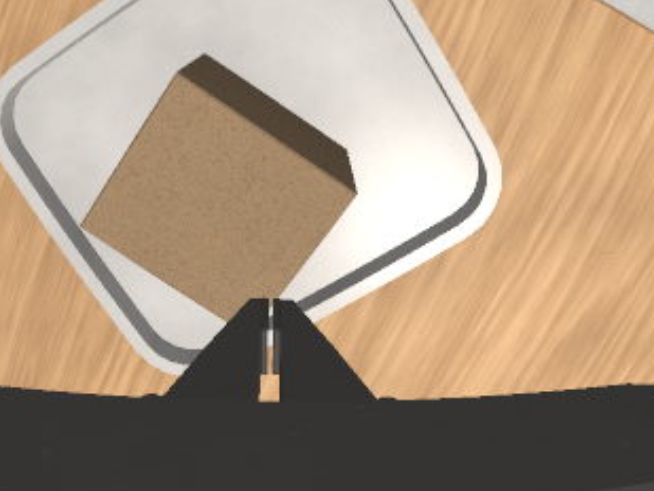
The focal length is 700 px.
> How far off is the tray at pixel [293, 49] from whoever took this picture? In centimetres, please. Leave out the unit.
27.6
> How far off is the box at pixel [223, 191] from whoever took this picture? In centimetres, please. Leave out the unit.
23.0
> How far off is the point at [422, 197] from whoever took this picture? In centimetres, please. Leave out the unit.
30.1
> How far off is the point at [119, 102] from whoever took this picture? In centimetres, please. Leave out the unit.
28.2
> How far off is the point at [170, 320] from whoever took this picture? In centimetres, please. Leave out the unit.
32.0
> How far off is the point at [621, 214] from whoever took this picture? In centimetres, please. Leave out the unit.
31.1
